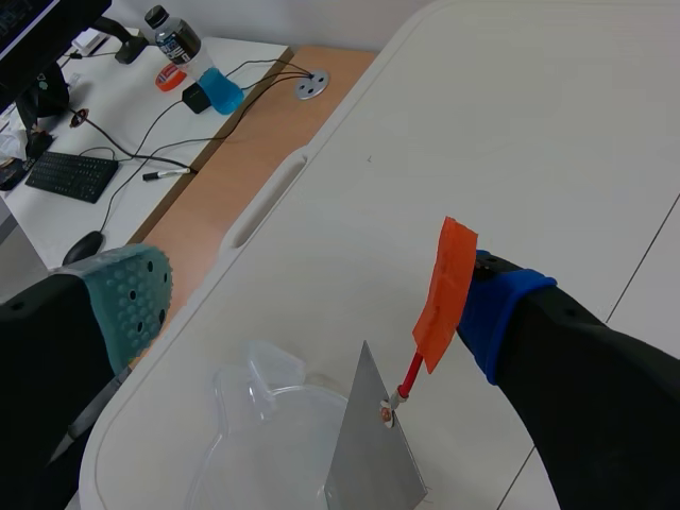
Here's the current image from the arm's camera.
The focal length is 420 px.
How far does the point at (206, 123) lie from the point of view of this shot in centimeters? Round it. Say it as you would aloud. eighty-eight centimetres
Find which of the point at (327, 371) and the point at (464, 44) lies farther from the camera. the point at (464, 44)
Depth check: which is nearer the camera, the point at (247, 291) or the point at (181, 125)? the point at (247, 291)
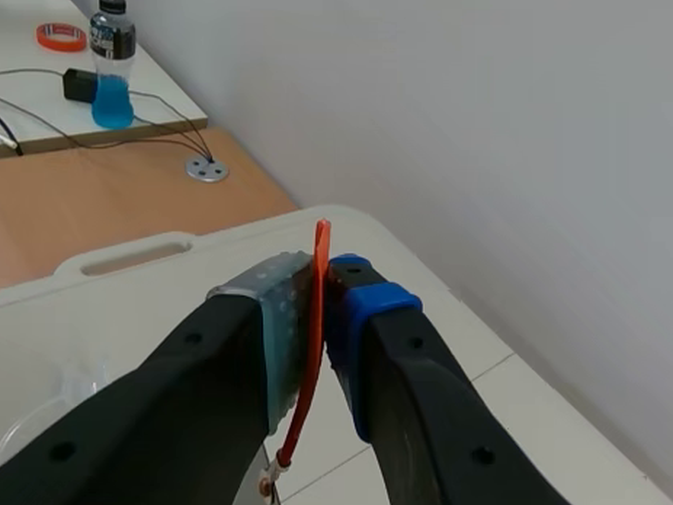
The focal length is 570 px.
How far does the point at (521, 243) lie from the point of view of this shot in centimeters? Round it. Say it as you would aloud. sixty-nine centimetres
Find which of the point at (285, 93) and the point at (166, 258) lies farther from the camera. the point at (285, 93)
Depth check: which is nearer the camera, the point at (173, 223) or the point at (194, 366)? the point at (194, 366)
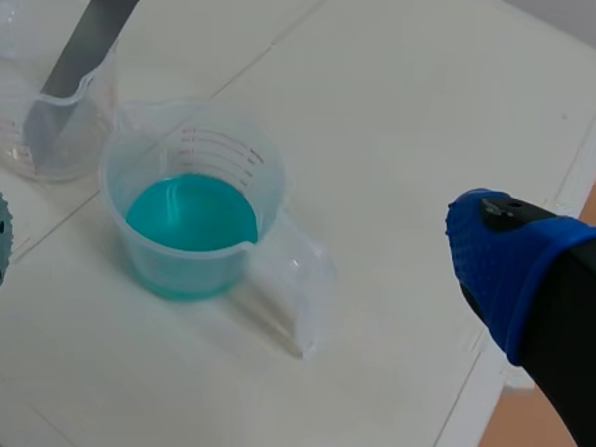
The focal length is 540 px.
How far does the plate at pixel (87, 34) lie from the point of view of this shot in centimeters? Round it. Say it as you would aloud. thirty centimetres
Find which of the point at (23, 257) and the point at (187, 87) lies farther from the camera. the point at (187, 87)
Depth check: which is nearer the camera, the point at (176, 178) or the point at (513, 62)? the point at (176, 178)
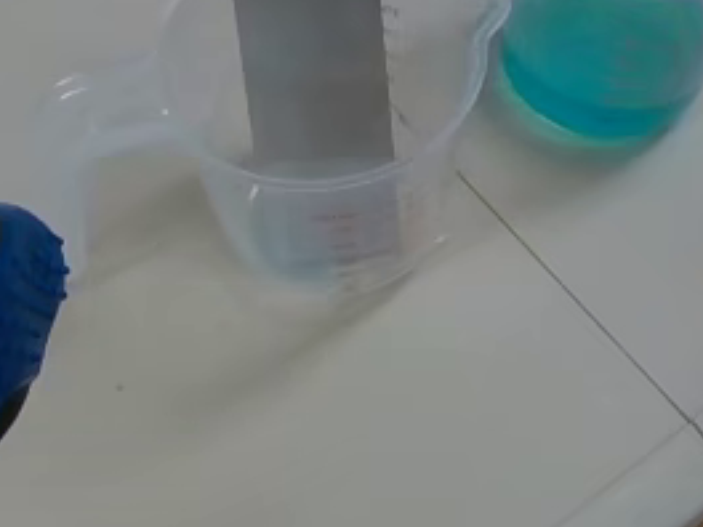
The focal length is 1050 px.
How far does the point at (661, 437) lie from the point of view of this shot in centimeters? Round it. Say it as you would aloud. thirty-two centimetres
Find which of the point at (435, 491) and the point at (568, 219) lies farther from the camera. the point at (568, 219)
